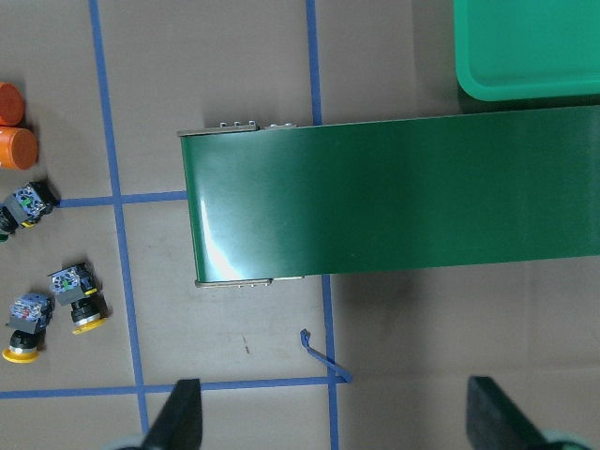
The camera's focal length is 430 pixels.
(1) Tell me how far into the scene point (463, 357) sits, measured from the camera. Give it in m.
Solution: 0.532 m
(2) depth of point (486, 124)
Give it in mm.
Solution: 419 mm
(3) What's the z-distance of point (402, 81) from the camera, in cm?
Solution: 48.7 cm
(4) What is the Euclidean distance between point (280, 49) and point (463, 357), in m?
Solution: 0.425 m
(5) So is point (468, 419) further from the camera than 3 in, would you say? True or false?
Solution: true
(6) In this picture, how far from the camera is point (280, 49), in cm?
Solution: 48.4 cm
